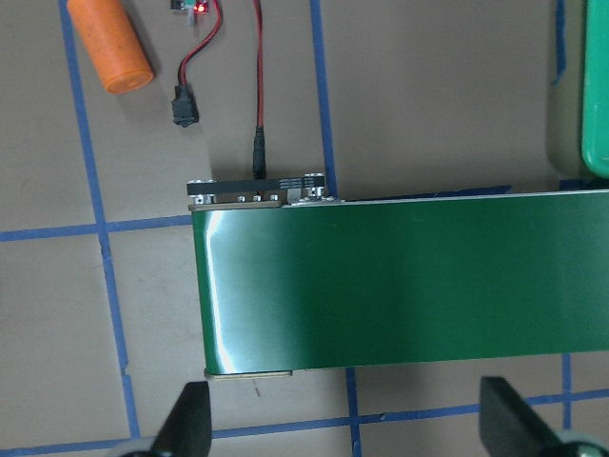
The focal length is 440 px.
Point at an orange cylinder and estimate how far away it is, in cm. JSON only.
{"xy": [102, 24], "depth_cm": 38.5}
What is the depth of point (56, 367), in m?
0.471
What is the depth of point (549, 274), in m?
0.396
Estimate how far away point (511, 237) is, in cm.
39.3
